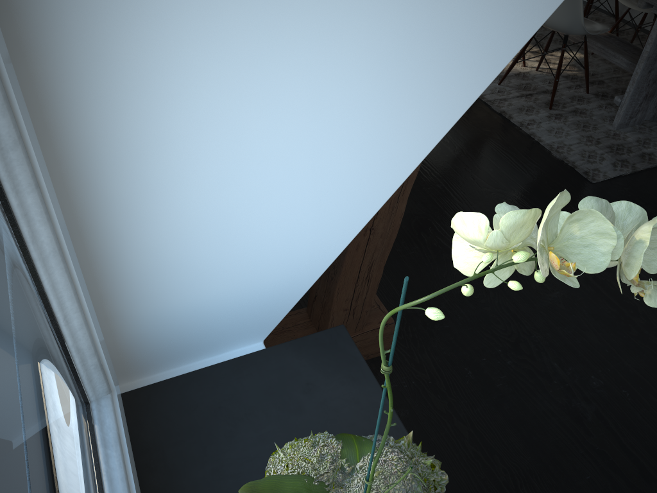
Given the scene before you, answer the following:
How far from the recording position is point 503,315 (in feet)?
6.98

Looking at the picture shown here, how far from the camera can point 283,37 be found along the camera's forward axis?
517 mm

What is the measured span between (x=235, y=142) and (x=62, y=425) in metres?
4.28

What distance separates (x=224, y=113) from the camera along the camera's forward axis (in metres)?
0.54

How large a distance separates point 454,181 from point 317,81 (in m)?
2.31

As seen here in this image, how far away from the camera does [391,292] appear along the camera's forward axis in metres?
2.19

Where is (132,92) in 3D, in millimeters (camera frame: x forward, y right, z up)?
(492, -169, 133)

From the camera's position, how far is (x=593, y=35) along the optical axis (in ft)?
12.0

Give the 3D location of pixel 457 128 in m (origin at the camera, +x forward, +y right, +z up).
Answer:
(3.17, 0.72, 0.66)

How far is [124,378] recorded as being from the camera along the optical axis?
71 cm

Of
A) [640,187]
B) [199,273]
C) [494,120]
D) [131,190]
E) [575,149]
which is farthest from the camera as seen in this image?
[494,120]

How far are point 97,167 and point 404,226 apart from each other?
6.72 feet

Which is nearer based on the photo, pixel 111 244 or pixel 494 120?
pixel 111 244

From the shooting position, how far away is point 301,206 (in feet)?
2.15

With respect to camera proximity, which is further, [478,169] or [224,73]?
[478,169]

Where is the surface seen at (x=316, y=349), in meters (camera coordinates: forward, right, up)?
(0.77, -0.02, -0.14)

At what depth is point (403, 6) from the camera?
1.79 ft

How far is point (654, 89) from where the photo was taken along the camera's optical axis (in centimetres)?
314

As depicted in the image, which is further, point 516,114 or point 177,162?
point 516,114

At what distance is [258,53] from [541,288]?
6.50 feet

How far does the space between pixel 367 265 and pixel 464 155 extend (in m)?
1.54

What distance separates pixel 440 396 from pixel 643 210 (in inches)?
62.6

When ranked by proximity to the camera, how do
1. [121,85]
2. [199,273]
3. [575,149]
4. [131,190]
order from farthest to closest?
[575,149]
[199,273]
[131,190]
[121,85]
